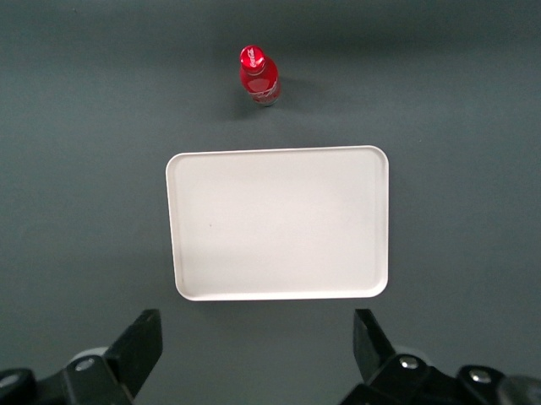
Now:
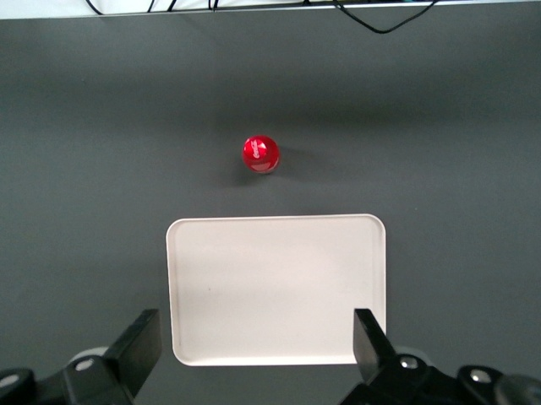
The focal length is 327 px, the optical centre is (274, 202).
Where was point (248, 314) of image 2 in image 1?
[250, 250]
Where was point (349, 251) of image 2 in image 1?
[352, 185]
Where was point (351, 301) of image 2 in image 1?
[353, 237]
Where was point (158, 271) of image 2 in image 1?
[159, 208]
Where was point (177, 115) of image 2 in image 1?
[173, 46]
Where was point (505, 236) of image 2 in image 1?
[513, 168]
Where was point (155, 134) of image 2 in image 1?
[152, 67]
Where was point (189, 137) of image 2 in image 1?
[186, 69]
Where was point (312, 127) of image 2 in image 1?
[313, 56]
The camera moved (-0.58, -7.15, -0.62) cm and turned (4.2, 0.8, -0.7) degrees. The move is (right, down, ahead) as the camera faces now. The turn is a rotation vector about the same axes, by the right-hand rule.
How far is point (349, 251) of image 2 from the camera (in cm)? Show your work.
Same point in image 1: (352, 185)
Lens distortion: small
With the camera's turn undone = (352, 185) rotated by (-4.2, -0.8, 0.7) degrees = (347, 210)
Shift in y = 210 − 251 = -41 px
Pixels from centre = 210 − 202 = 8 px
Depth = (focal length × move down − pixels from centre × move ahead) ÷ shift = (327 × (-7.15) − 8 × (-0.62)) ÷ (-41) = (-2338.05 − (-4.96)) ÷ (-41) = -2333.09 ÷ (-41) = 56.9 cm
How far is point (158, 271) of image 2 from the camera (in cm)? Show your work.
Same point in image 1: (159, 208)
Lens distortion: small
With the camera's turn undone = (159, 208) rotated by (-4.2, -0.8, 0.7) degrees = (153, 231)
Shift in y = 231 − 271 = -40 px
Pixels from centre = 231 − 202 = 29 px
Depth = (focal length × move down − pixels from centre × move ahead) ÷ shift = (327 × (-7.15) − 29 × (-0.62)) ÷ (-40) = (-2338.05 − (-17.98)) ÷ (-40) = -2320.07 ÷ (-40) = 58.0 cm
